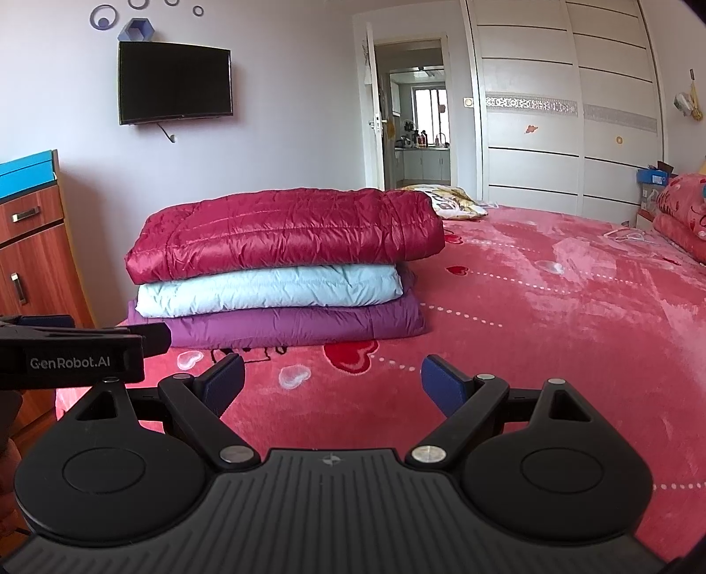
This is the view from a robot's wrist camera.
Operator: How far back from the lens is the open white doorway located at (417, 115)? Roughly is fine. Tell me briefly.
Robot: 10 feet from the camera.
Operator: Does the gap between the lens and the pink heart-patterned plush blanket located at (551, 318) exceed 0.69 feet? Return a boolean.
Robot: true
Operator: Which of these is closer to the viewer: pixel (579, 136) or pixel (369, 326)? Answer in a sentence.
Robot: Pixel (369, 326) is nearer the lens.
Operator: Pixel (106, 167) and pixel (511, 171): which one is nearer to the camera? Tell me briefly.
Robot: Pixel (106, 167).
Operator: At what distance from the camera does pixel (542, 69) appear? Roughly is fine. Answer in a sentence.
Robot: I'd say 6 feet.
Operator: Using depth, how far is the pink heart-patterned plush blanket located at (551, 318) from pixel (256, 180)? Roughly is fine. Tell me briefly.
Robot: Approximately 6 feet.
